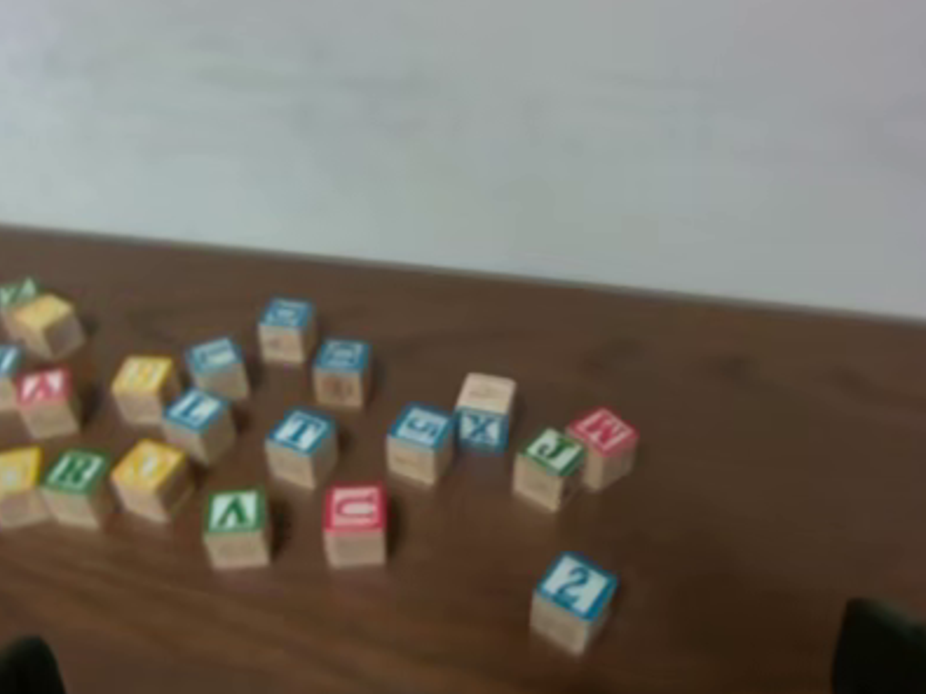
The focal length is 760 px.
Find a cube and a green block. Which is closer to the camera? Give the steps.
Cube: at (577, 587), depth ≈ 35.8 cm
Green block: at (237, 507), depth ≈ 39.5 cm
Comparison: 35.8 < 39.5
Answer: cube
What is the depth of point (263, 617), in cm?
38.3
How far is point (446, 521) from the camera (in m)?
0.42
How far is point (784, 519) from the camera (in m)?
0.42
